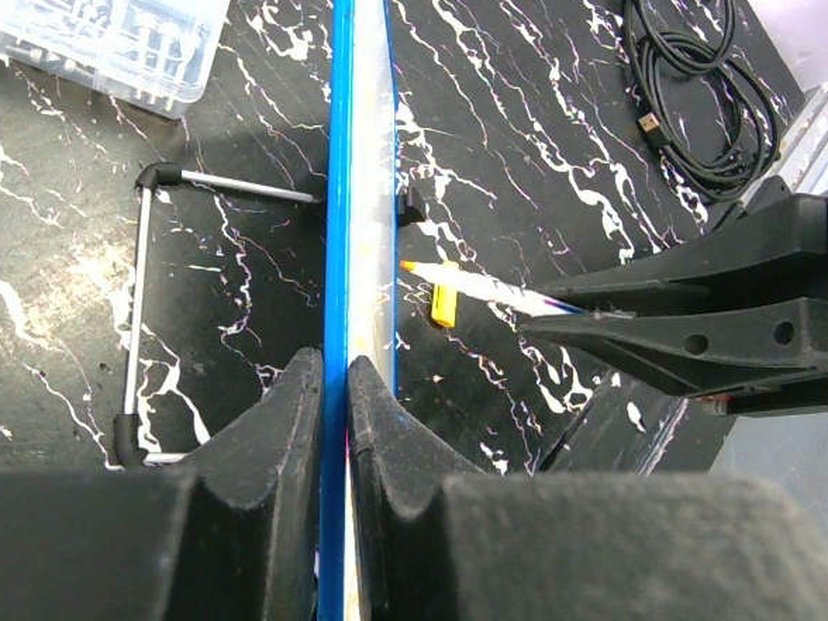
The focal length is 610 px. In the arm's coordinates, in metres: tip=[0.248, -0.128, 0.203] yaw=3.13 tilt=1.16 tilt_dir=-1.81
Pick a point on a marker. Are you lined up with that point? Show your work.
Marker: at (509, 297)
Where the gripper would land if lowered straight down: (171, 397)
Error right in the picture: about 0.122 m
Error up in the picture: about 0.040 m
Picture right, in the arm's axes = (cos(yaw), sin(yaw)) = (cos(3.13), sin(3.13)) = (-1.000, 0.012)
Picture up, in the arm's axes = (-sin(yaw), cos(yaw)) = (-0.012, -1.000)
Move = error right * picture right + error up * picture up = 0.122 * (-1.000, 0.012) + 0.040 * (-0.012, -1.000) = (-0.122, -0.039) m
Goal = tip + move = (0.248, -0.128) + (-0.122, -0.039) = (0.126, -0.167) m
Distance to move = sqrt((-0.122)^2 + (-0.039)^2) = 0.128 m
Lined up (within 0.02 m)? 0.128 >= 0.02, so no
